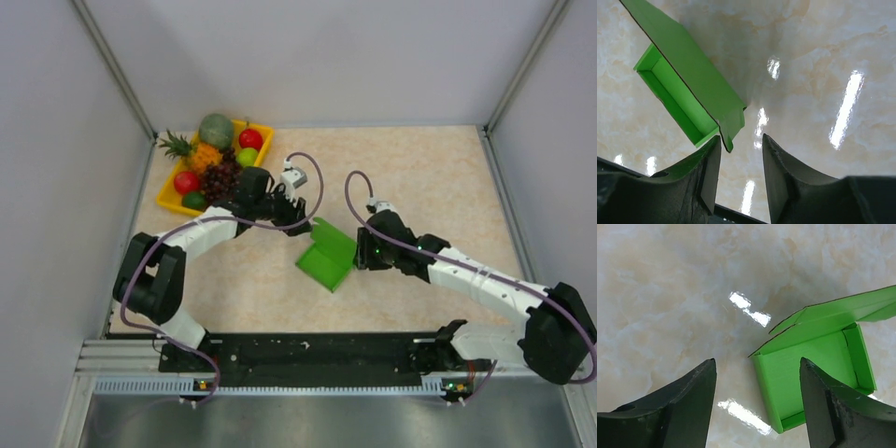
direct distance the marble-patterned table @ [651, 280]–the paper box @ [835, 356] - 0.221 meters
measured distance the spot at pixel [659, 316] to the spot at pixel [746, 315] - 0.088 meters
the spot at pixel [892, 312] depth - 0.236 meters
